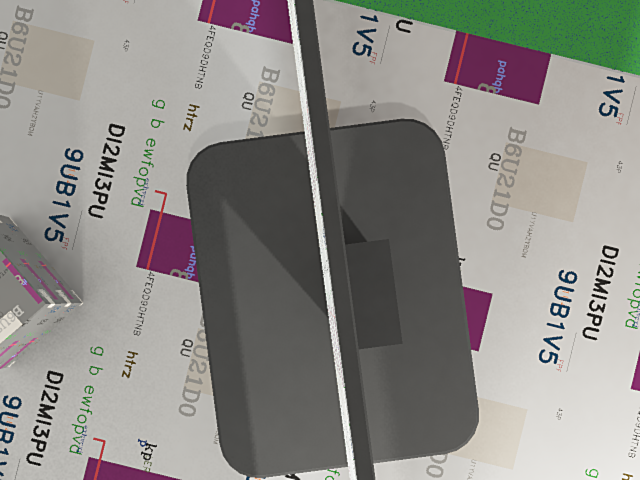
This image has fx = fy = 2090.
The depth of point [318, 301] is 1.36 m.
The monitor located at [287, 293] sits 1.36 m from the camera.
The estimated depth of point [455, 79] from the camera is 1.37 m.
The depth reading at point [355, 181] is 1.36 m.
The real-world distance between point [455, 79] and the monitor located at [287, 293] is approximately 0.18 m.
